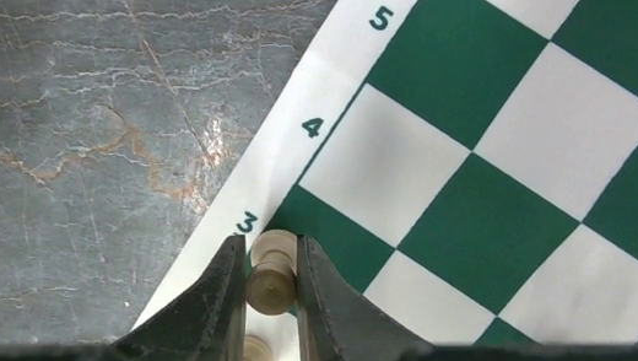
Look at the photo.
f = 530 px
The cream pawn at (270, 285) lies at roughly 12.8 cm from the camera.
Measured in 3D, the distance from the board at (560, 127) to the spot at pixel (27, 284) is 18.0 cm.
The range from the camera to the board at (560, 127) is 15.5 cm.
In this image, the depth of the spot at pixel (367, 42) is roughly 15.6 cm.
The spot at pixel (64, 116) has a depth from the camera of 16.8 cm.
